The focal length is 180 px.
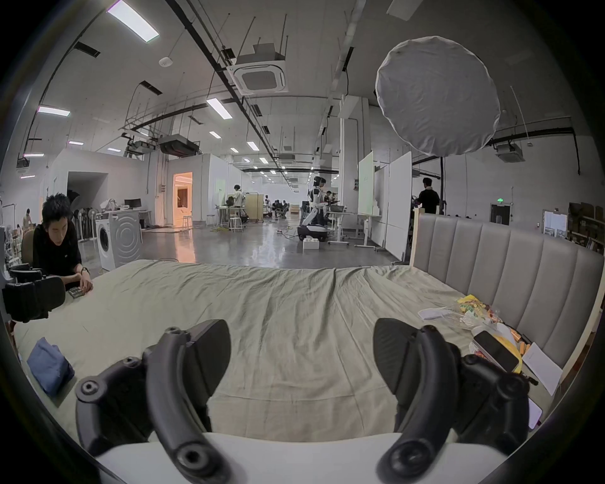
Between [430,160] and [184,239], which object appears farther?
[430,160]

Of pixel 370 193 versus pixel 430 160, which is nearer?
pixel 370 193

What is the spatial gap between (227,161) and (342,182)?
5129 millimetres

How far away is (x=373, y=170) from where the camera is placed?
346.8 cm

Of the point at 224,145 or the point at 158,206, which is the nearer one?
the point at 158,206

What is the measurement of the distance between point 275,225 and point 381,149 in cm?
517.6

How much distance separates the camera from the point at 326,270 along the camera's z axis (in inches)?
38.71

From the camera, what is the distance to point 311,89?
4446 mm

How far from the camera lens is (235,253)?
3288 mm

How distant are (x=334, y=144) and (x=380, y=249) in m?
5.014

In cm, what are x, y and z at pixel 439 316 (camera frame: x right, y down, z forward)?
(48.9, 26.5, 48.1)

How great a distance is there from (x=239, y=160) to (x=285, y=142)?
2230 mm

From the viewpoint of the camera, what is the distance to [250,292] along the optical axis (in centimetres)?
69.7

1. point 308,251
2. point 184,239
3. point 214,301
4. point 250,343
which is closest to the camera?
point 250,343

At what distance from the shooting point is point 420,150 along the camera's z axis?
37.58 inches

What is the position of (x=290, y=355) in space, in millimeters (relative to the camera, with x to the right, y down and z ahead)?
(-29, 276, 380)

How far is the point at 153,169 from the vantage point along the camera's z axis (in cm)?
514.0

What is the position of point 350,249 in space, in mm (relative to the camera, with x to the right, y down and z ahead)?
(993, 153, 3631)

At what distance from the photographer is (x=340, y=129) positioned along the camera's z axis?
18.162ft

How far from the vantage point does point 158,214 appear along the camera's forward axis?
5.611 meters

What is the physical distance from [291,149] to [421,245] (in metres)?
7.647

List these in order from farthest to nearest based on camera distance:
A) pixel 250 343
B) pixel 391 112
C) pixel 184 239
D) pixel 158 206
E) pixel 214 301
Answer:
1. pixel 158 206
2. pixel 184 239
3. pixel 391 112
4. pixel 214 301
5. pixel 250 343

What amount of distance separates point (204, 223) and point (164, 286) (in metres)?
6.568
